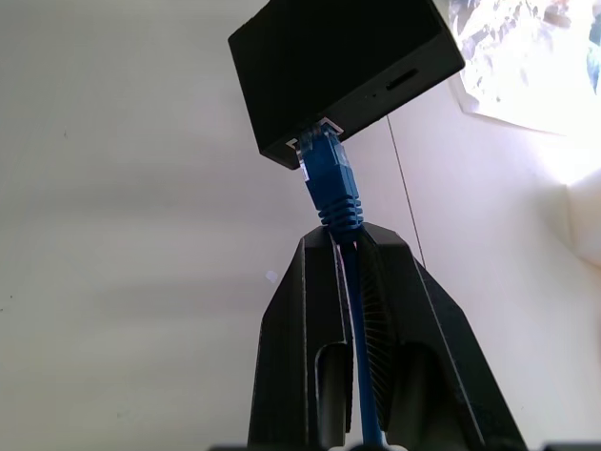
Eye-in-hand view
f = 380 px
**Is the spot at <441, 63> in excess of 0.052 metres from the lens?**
yes

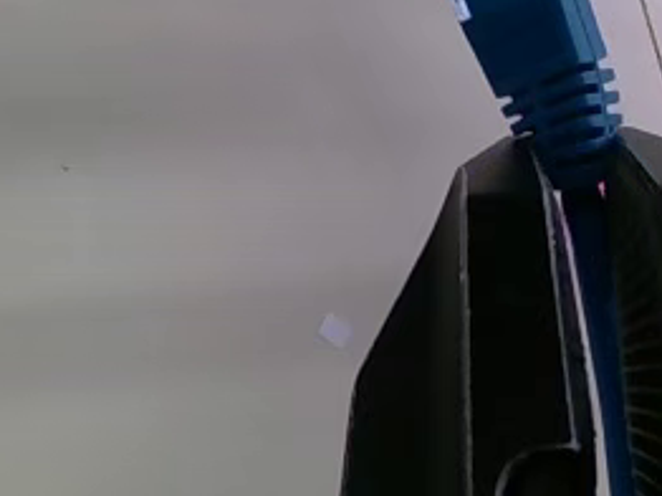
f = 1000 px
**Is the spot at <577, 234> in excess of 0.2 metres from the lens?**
no

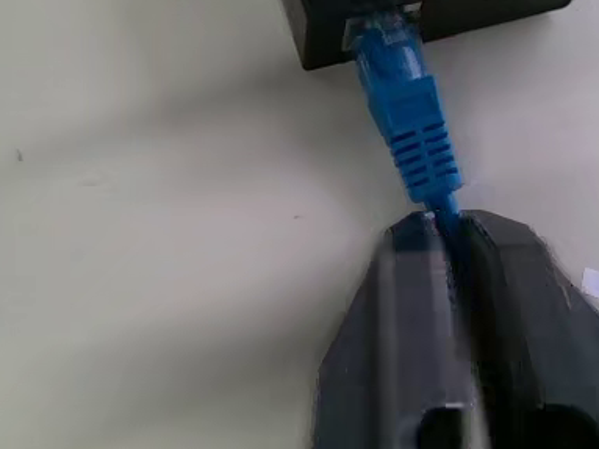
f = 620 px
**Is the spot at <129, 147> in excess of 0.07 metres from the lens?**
yes

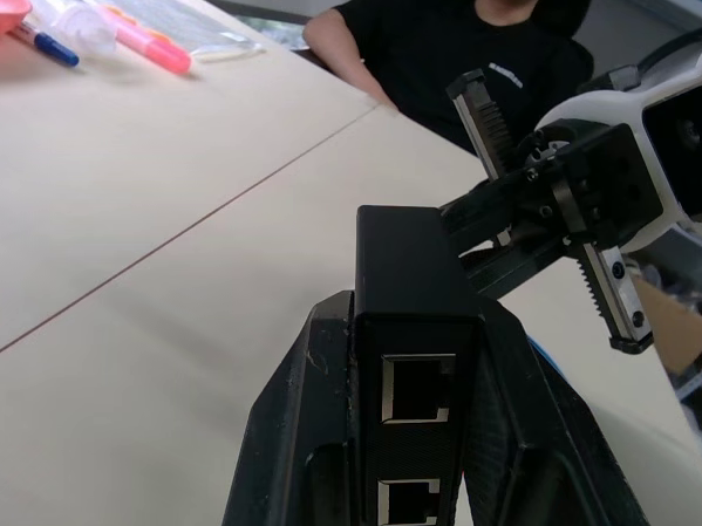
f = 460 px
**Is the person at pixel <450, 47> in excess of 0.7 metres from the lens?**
yes

